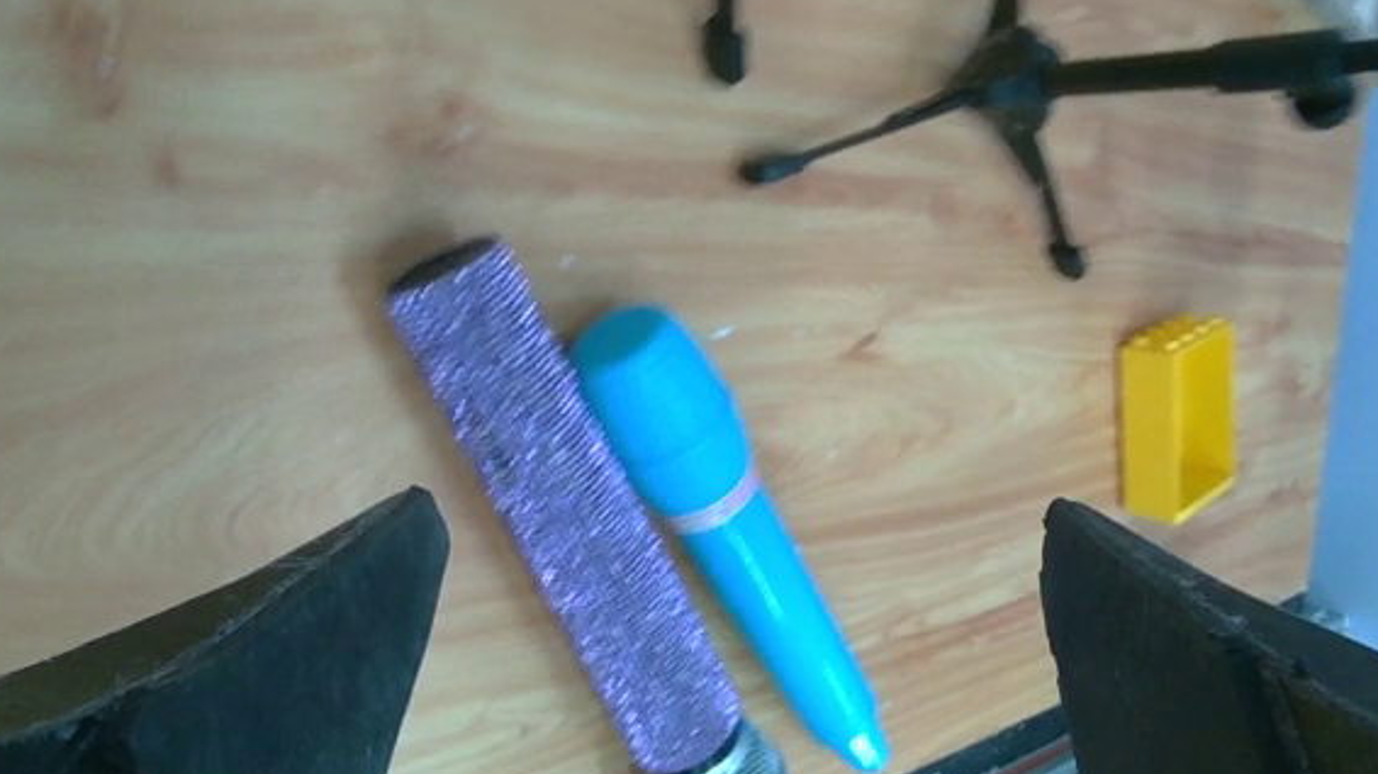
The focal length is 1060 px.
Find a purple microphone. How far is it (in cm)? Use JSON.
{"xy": [471, 324], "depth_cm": 28.2}
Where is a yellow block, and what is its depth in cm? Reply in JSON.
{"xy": [1179, 354], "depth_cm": 54.2}
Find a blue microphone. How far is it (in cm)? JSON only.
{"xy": [658, 393], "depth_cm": 31.7}
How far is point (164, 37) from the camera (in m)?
0.255
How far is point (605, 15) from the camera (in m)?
0.334
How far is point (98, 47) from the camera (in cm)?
24.6
